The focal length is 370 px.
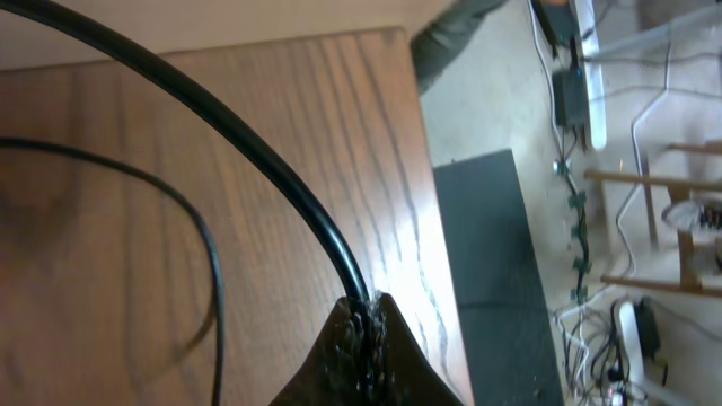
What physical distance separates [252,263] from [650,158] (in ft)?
5.864

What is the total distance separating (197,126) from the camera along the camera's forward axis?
8.65 inches

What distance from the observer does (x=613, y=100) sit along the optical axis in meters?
1.410

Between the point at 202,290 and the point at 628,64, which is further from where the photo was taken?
the point at 628,64

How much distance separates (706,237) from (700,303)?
70.1 cm

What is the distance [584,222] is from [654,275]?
1.508ft

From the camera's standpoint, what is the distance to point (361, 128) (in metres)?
0.250

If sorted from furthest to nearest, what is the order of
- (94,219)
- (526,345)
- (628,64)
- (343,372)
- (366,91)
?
(628,64) > (526,345) > (366,91) > (94,219) > (343,372)

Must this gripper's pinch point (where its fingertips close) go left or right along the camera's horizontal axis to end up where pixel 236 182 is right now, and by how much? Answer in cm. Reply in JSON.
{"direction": "left", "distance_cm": 7.5}

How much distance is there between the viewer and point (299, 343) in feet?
0.802

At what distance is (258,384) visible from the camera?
9.37 inches

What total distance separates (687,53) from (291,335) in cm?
203.2

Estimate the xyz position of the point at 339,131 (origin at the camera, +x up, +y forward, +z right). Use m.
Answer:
(0.047, 0.246, -0.012)

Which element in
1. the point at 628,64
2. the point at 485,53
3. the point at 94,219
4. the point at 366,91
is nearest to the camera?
the point at 94,219

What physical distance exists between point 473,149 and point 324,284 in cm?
110.1

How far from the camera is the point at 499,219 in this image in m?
1.269

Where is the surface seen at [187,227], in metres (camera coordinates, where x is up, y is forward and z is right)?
(-0.016, 0.221, -0.103)

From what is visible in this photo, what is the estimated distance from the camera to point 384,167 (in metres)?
0.257

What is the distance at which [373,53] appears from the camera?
0.250 meters

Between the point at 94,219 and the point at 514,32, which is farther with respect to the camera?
the point at 514,32

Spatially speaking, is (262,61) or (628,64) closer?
(262,61)

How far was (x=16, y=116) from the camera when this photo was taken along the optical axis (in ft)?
0.633

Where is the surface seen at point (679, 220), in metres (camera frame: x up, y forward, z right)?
(-0.059, 1.107, 0.983)

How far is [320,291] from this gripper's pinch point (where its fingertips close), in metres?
0.157

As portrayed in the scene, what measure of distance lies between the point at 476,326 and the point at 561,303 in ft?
1.249

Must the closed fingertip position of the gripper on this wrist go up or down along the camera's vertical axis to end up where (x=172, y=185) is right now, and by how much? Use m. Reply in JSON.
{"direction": "up", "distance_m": 0.044}

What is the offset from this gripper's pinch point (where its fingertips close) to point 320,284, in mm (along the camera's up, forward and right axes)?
(-22, 152, -25)
